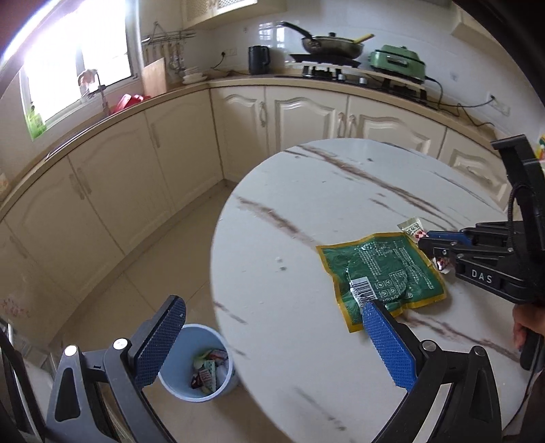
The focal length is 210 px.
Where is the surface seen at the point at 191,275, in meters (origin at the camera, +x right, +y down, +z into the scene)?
(-0.467, 0.184, 1.150)

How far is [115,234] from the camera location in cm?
98.7

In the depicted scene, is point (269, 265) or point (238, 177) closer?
point (269, 265)

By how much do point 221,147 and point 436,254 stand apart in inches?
59.09

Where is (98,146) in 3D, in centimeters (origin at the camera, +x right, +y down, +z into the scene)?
(-82.0, -43.4, 71.2)

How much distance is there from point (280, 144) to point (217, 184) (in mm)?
651

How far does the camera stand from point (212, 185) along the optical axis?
5.110ft

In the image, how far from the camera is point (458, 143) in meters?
0.632

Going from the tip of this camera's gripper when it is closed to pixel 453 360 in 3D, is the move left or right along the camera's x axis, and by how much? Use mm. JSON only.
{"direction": "right", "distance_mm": 76}

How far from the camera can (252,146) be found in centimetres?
129.7

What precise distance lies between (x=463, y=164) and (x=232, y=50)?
6.270ft

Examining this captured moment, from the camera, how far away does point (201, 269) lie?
46.52 inches

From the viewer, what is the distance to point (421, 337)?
0.572ft

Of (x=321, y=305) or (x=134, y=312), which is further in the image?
(x=134, y=312)

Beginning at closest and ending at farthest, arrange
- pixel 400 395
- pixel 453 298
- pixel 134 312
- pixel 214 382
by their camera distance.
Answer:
pixel 400 395 < pixel 453 298 < pixel 214 382 < pixel 134 312

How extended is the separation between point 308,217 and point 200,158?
1287 millimetres

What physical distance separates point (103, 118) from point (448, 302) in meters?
1.761

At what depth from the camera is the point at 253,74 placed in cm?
134.4

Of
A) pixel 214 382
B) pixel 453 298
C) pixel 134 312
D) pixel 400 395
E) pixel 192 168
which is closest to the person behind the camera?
pixel 400 395

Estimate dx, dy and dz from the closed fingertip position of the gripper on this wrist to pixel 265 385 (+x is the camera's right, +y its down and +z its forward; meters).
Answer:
(-0.010, 0.083, 0.027)

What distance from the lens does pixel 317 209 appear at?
30.8 cm

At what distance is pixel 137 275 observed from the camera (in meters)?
1.137

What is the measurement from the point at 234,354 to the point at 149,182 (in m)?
1.201

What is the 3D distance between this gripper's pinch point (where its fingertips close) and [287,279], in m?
0.101

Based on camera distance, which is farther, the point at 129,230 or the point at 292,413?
the point at 129,230

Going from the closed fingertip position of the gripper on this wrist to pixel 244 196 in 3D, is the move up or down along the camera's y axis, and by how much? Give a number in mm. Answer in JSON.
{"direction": "up", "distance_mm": 102}

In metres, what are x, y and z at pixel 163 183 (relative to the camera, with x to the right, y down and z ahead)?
(-0.668, -0.340, 1.168)
